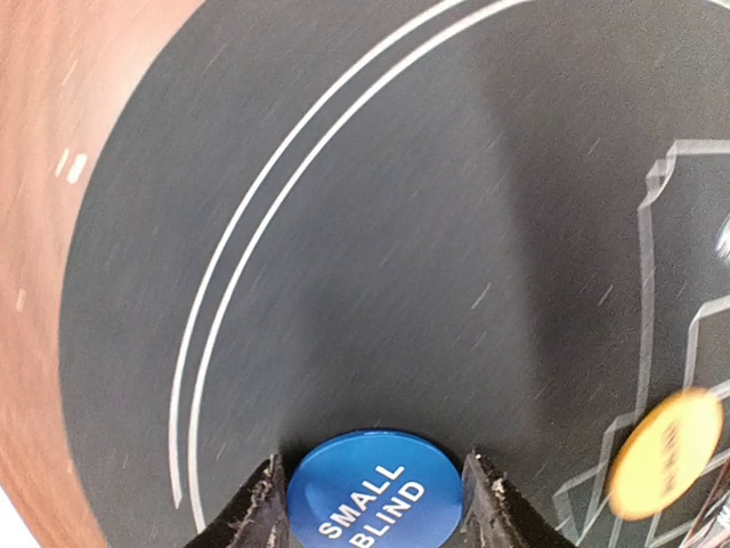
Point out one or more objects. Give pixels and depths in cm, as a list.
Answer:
- orange button [666,451]: 9.3 cm
- blue SMALL BLIND button [365,481]: 8.9 cm

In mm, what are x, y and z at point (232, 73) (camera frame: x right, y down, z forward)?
(-34, -48, 82)

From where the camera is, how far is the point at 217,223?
0.286ft

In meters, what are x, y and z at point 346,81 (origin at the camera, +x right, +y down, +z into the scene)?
(-0.006, -0.044, 0.082)

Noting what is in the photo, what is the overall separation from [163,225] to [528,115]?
0.093m

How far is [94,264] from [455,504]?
0.119m

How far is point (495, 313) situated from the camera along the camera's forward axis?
0.089 metres

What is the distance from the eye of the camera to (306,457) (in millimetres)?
89

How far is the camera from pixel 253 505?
0.067 metres

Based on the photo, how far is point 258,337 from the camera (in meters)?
0.091

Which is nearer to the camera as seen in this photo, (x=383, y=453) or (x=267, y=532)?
(x=267, y=532)

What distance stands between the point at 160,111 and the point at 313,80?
40mm

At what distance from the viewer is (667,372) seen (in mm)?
92

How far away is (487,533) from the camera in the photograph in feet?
0.223

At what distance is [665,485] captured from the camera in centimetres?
9.4

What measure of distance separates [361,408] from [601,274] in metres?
0.071
